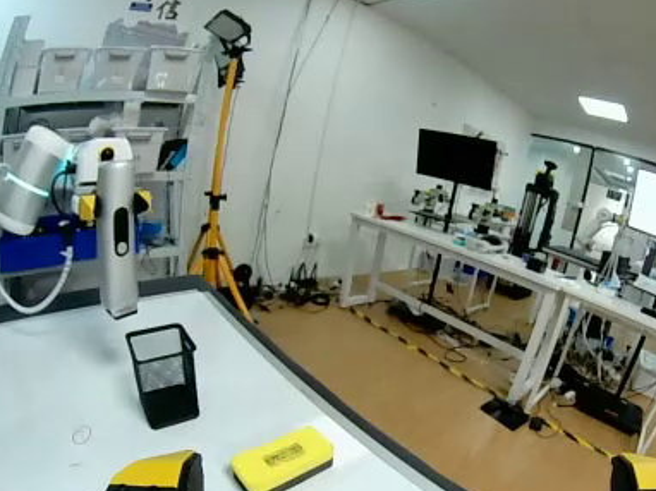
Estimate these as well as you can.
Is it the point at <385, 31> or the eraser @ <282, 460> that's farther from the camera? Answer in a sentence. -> Of the pair the point at <385, 31> and the eraser @ <282, 460>, the one farther out is the point at <385, 31>.
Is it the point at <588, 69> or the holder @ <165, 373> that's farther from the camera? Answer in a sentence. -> Of the pair the point at <588, 69> and the holder @ <165, 373>, the one farther out is the point at <588, 69>.
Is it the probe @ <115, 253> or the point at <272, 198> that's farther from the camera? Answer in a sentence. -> Of the pair the probe @ <115, 253> and the point at <272, 198>, the one farther out is the point at <272, 198>.
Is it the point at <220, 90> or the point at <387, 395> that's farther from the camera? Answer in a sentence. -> Of the pair the point at <220, 90> and the point at <387, 395>, the one farther out is the point at <220, 90>.
